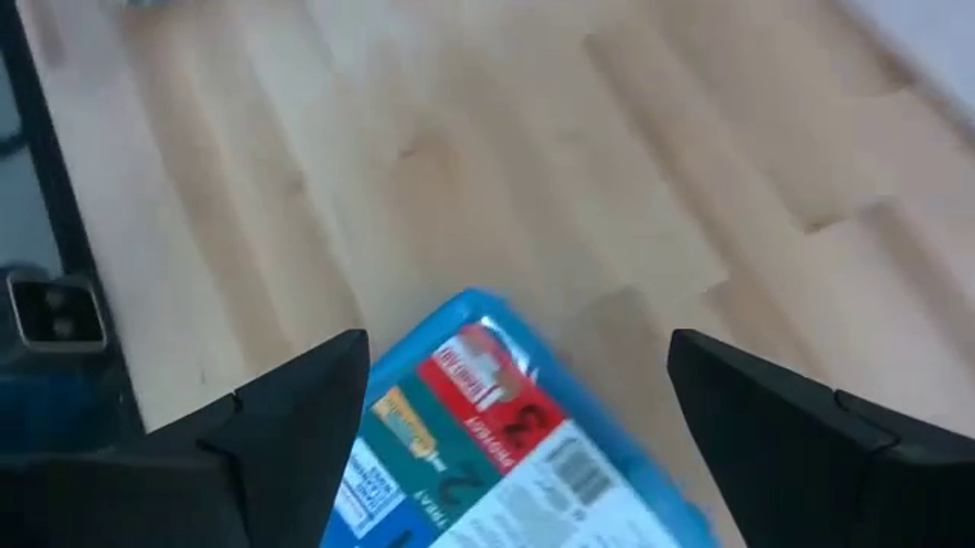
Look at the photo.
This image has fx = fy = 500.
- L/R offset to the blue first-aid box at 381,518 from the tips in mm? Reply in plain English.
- The off-center distance of the blue first-aid box at 381,518 from the gripper centerline is 54 millimetres to the left.
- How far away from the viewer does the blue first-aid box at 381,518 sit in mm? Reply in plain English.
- The z-distance from the camera to the blue first-aid box at 381,518 is 205 millimetres.
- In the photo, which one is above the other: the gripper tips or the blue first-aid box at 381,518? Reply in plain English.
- In the photo, the gripper tips are above the blue first-aid box at 381,518.
